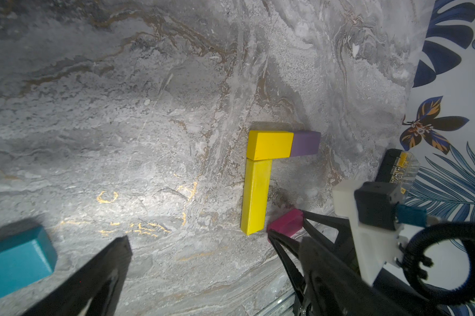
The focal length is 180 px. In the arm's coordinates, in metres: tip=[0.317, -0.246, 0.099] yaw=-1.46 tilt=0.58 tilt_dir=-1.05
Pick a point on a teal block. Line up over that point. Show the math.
Teal block: at (2, 262)
Going straight down, the gripper lands at: (166, 184)
Error right in the picture ~ -0.106 m
Error up in the picture ~ -0.018 m
Picture right, in the arm's axes = (cos(yaw), sin(yaw)) = (cos(-1.46), sin(-1.46)) = (0.111, -0.994)
Picture up, in the arm's axes = (-sin(yaw), cos(yaw)) = (0.994, 0.111)
Move = error right * picture right + error up * picture up = -0.106 * (0.111, -0.994) + (-0.018) * (0.994, 0.111) = (-0.030, 0.103) m
New position = tip + move = (0.317, -0.246) + (-0.030, 0.103) = (0.287, -0.143) m
Distance to move = sqrt((-0.030)**2 + 0.103**2) = 0.107 m
Lined up before the move (within 0.02 m)? 0.107 >= 0.02, so no
